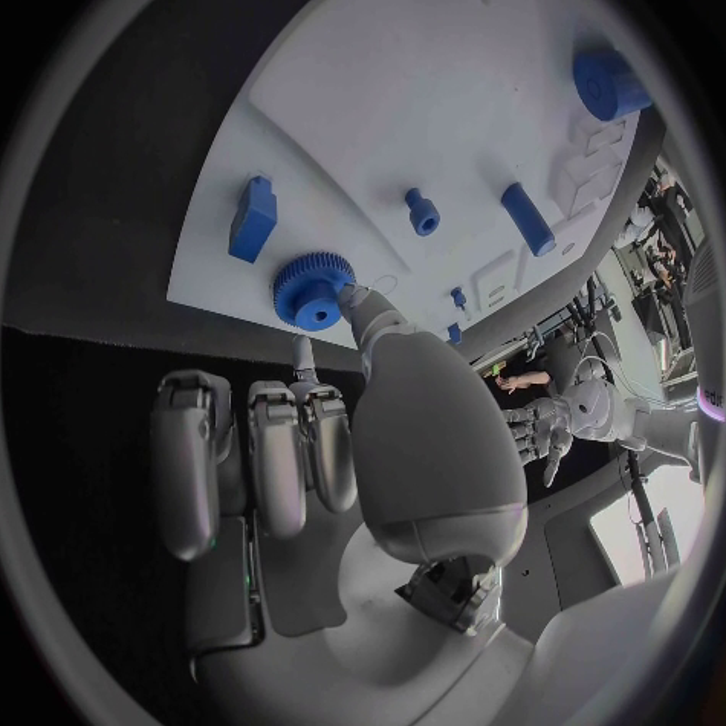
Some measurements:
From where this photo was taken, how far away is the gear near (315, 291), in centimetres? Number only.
12.4

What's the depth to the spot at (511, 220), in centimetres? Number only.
13.2

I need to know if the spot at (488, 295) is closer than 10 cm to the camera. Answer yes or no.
No

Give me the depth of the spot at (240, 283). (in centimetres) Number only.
11.5

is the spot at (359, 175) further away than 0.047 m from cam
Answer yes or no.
Yes

